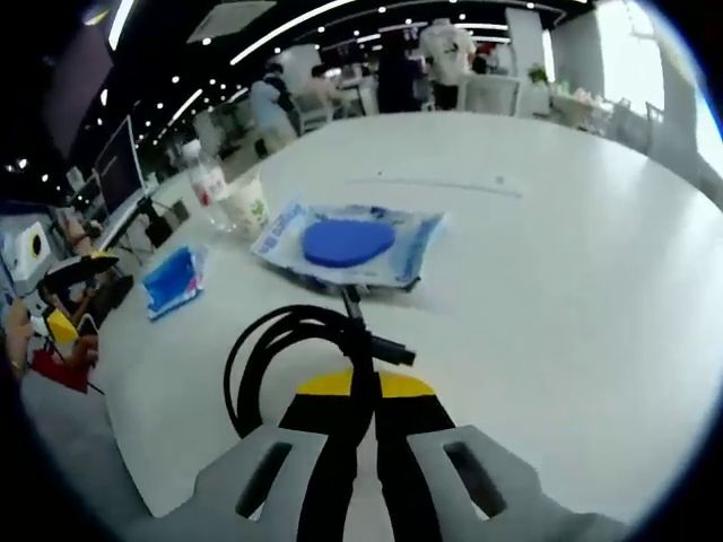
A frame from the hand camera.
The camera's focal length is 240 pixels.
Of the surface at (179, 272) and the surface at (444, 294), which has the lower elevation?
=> surface at (444, 294)
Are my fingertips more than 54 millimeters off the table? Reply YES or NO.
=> NO
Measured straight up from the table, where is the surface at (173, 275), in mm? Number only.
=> 25
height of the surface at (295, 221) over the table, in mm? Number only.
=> 16
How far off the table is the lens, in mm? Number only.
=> 163
